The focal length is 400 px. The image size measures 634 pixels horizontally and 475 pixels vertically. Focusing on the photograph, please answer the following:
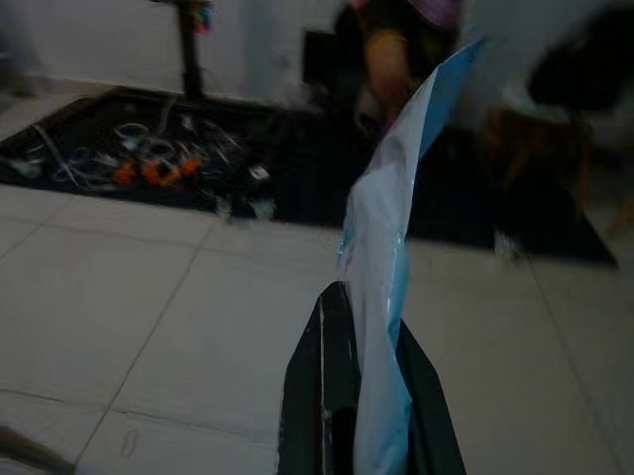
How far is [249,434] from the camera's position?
34.56 inches

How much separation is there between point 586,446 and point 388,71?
38.54 inches

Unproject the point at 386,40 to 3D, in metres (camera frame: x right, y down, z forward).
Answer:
(0.177, -0.497, 1.042)

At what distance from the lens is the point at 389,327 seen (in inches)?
2.77

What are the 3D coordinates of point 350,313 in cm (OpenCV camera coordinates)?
(0.7, 1.7, 8.5)

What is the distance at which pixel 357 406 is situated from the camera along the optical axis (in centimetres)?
6.8

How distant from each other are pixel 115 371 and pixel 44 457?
0.206 m

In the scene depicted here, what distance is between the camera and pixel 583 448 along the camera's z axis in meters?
0.884

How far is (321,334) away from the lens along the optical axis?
8.1 cm

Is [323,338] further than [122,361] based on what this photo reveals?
No

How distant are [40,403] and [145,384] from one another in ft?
0.718

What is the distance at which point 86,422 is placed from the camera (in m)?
0.873

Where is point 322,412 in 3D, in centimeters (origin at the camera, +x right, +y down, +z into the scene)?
(0.1, 3.1, 6.8)

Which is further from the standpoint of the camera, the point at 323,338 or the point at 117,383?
the point at 117,383

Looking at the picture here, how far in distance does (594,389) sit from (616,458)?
0.162m

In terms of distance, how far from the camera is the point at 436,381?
0.242 ft

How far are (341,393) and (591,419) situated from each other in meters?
1.149

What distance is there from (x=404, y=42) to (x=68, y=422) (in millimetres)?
1194

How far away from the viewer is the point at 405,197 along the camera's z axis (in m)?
0.081

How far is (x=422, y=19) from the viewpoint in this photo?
1.148 meters
